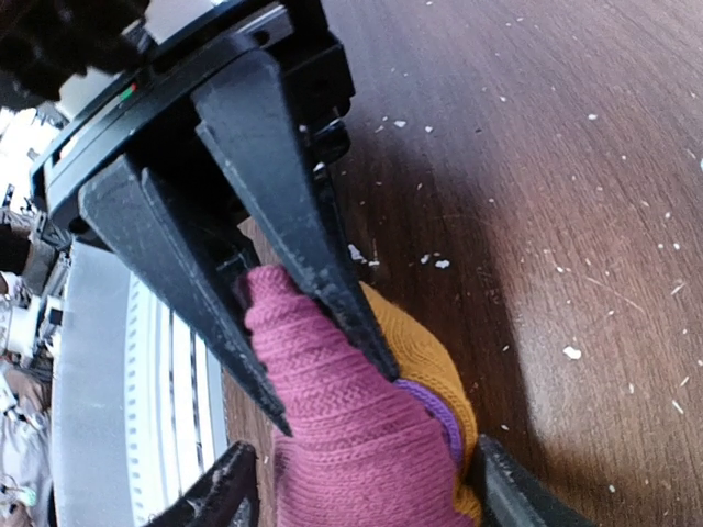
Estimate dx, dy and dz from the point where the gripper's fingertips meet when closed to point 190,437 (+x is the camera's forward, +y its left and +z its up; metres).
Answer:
(0.086, 0.094, -0.043)

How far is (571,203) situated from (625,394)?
0.186ft

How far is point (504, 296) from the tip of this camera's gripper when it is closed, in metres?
0.062

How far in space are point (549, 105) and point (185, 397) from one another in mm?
226

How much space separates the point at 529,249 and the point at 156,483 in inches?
9.66

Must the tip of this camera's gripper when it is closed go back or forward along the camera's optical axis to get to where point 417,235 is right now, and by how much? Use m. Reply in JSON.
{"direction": "forward", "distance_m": 0.037}

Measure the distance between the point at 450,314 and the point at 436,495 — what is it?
58 mm

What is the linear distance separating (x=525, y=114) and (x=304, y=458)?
0.407 feet

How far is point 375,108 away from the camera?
16.2 cm

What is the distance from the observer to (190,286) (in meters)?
0.077

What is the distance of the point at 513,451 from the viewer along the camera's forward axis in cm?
8.8

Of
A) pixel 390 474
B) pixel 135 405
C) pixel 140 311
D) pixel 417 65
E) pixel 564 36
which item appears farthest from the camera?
pixel 140 311

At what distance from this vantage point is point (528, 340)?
0.096 m

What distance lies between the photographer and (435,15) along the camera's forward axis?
0.156 m

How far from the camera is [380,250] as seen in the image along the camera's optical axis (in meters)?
0.137

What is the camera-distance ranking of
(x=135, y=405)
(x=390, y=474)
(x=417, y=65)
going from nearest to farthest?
(x=390, y=474) → (x=417, y=65) → (x=135, y=405)

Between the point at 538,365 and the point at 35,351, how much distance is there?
87.7cm

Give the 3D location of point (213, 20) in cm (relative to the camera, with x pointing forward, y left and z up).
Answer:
(8.1, 3.8, 6.4)

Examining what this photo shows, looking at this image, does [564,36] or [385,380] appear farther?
[564,36]

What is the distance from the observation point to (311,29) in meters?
0.092

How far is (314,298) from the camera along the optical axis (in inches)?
3.07

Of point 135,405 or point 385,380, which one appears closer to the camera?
point 385,380

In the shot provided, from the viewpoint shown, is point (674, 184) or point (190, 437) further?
point (190, 437)

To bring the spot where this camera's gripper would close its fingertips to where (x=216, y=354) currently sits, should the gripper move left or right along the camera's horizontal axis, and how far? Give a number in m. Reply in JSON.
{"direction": "left", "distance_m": 0.033}

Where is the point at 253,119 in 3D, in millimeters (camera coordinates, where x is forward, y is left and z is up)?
(75, 22, 31)

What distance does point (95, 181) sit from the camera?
7.5cm

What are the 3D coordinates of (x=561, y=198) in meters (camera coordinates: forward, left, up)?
(0.100, -0.062, 0.019)
